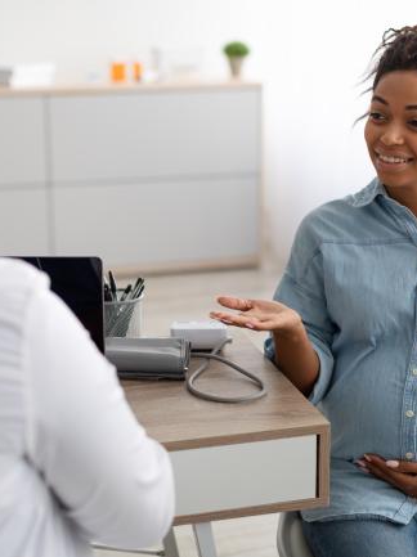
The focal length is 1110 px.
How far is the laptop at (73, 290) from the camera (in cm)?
168.7
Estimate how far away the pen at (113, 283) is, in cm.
199.6
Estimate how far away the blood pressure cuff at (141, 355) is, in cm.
181.4
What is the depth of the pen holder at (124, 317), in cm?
196.7
